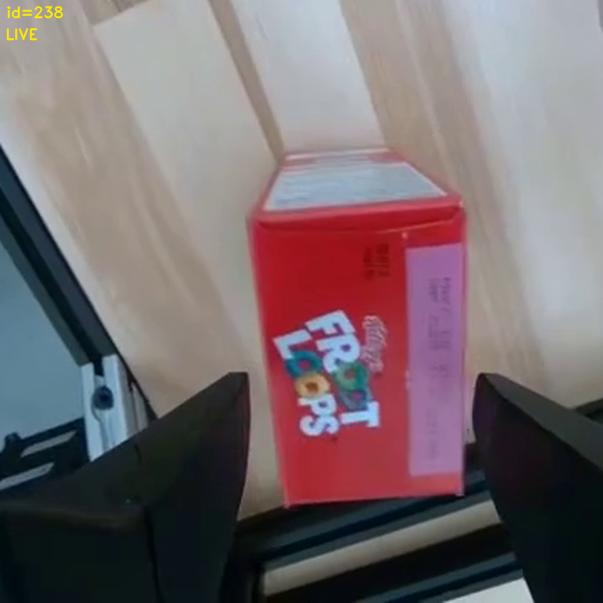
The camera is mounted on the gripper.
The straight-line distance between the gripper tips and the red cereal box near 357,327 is 0.6 in.
